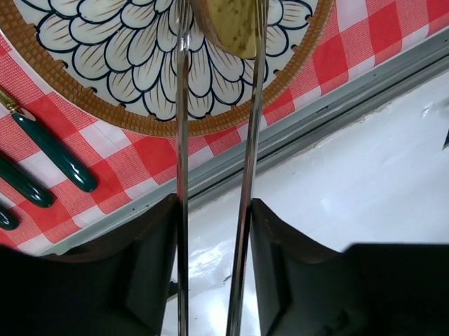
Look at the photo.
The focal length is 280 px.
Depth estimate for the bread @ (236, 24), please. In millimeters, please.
Maybe 147 mm.

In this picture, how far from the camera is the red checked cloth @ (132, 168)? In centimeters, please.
It's about 24 cm away.

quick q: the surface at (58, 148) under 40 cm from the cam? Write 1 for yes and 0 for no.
1

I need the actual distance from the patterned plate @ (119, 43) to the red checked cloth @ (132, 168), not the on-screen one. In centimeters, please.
~10 cm

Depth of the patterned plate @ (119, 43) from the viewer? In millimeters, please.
Looks like 182 mm.

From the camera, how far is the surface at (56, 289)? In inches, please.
2 in, roughly.

